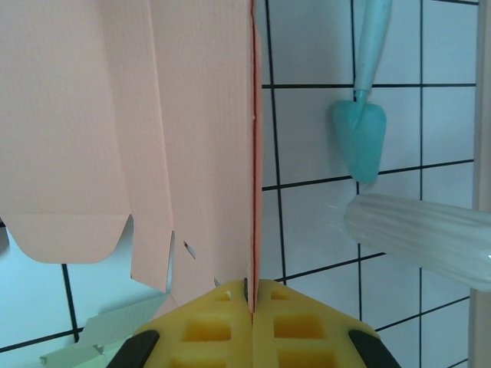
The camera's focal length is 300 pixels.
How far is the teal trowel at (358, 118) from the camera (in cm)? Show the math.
Real size ≈ 17.2 cm
Opposite edges: (356, 180), (364, 15)
Apparent size = √((364 − 356)² + (180 − 15)²) = 165 px
Depth = focal length × real size ÷ apparent size = 300 × 17.2 ÷ 165 = 31.3 cm
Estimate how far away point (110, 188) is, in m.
0.23
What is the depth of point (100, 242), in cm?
23.8
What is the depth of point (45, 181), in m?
0.22
